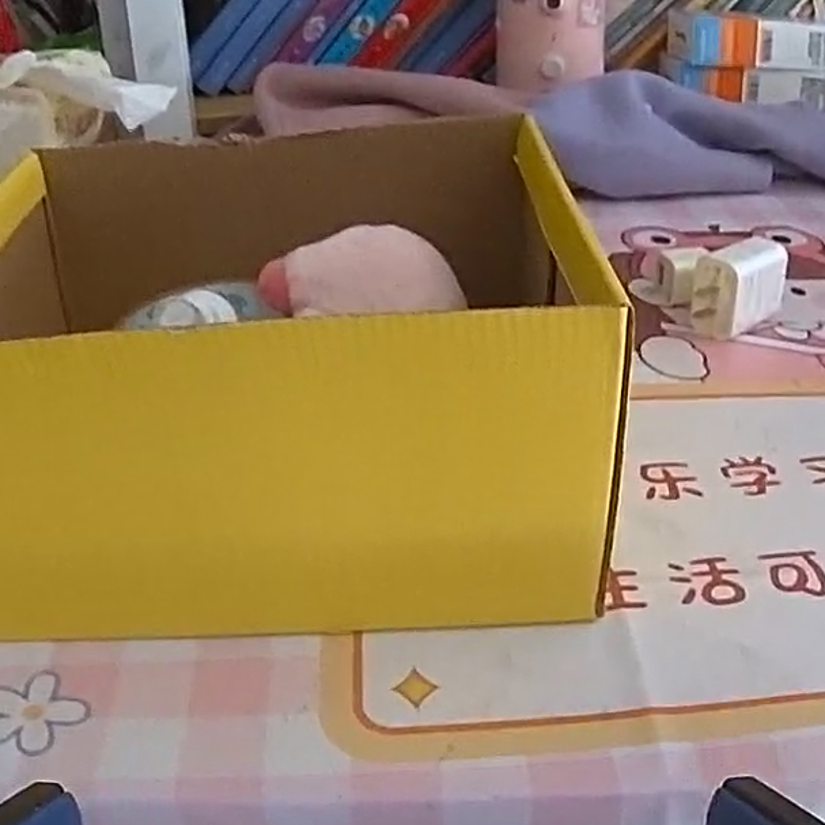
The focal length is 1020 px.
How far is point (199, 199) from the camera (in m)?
0.455
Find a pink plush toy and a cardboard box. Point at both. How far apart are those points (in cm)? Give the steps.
Pink plush toy: at (375, 268), depth ≈ 40.4 cm
Cardboard box: at (72, 476), depth ≈ 30.1 cm
Gap in the image plane ≈ 13.0 cm
Depth gap = 40.4 - 30.1 = 10.3 cm
Total distance = sqrt(gap in the image plane^2 + depth gap^2) = sqrt(13.0^2 + 10.3^2) = 16.6 cm
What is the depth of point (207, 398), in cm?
28.5
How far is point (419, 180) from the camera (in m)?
0.453
